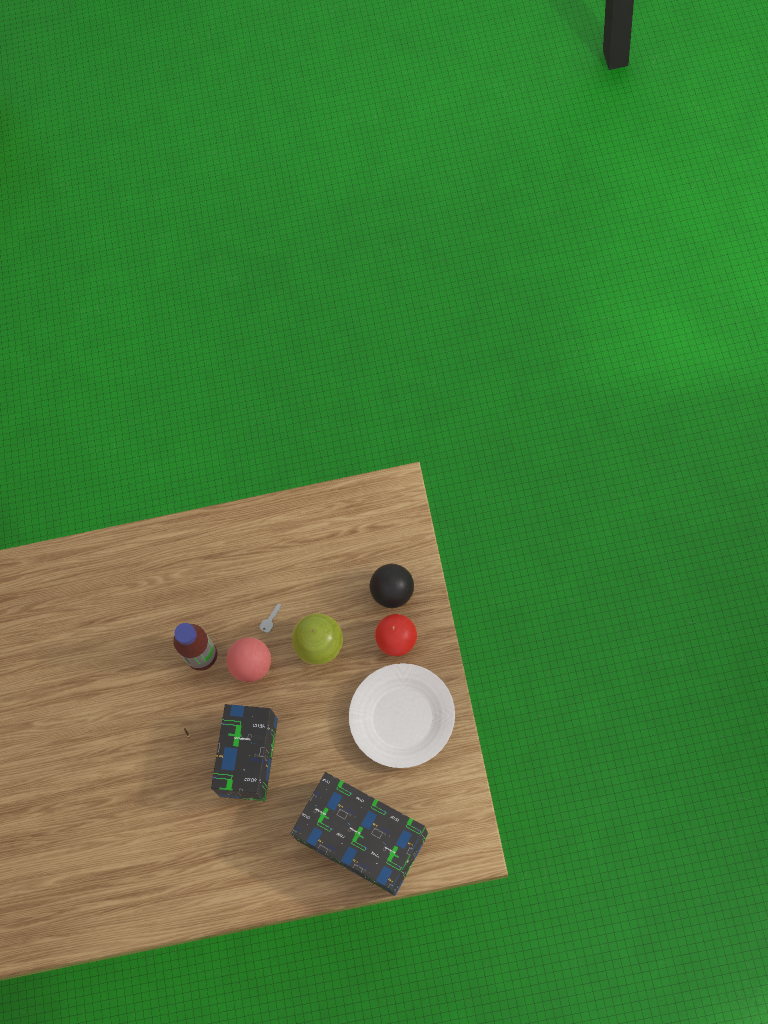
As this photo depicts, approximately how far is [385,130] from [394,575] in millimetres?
1557

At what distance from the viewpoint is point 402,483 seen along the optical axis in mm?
2256

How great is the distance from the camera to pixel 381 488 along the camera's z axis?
225.6 centimetres

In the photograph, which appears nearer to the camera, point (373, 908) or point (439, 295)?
point (373, 908)

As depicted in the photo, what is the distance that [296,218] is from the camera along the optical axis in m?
3.263

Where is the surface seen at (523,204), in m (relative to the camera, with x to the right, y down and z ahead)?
(0.315, -0.694, 3.215)

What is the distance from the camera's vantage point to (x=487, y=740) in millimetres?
2758

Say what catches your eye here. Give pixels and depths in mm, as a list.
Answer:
- bottle (194, 646): 2090 mm
- ball (391, 585): 2122 mm

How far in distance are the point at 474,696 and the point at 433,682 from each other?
700mm

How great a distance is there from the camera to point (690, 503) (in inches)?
114.23

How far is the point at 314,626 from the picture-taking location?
6.909 ft

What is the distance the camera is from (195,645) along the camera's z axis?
209.0cm

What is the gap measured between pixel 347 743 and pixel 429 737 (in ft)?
0.401

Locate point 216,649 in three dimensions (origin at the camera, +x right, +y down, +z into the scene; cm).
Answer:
(-25.6, 21.0, 217.8)

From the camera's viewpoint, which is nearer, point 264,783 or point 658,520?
point 264,783

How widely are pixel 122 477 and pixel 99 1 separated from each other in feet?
4.328

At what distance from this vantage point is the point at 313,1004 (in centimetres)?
260.5

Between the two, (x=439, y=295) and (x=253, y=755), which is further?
(x=439, y=295)
